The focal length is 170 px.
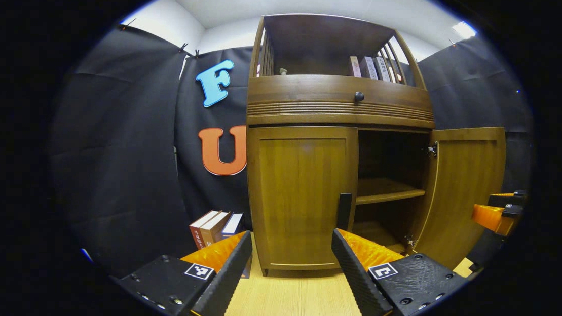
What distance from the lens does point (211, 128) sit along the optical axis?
818 mm

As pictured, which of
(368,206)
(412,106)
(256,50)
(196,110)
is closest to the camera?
(412,106)

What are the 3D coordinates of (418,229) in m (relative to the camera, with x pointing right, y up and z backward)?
(0.432, -0.260, -0.328)

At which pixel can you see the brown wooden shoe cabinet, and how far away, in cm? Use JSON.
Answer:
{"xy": [338, 104], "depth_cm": 34.0}

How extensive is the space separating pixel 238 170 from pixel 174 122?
494mm

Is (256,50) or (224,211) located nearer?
(256,50)

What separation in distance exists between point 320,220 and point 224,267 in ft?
1.102

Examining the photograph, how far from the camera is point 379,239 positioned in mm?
480

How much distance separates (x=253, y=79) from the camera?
358 millimetres

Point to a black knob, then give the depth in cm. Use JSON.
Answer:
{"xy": [359, 96], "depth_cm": 32.0}

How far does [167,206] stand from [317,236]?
2.513 ft

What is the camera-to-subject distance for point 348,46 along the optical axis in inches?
20.87

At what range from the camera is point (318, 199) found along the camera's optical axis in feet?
1.192

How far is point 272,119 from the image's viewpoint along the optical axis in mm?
354

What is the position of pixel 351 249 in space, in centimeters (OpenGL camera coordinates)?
(5.2, -8.0, -9.7)

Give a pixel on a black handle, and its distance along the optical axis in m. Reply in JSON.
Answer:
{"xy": [344, 211], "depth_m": 0.335}

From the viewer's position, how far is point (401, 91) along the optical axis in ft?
1.027

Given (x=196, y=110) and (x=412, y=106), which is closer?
(x=412, y=106)

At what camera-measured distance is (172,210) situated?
69.8 centimetres

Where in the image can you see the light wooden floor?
(298, 301)

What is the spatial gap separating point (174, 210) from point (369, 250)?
0.940 metres
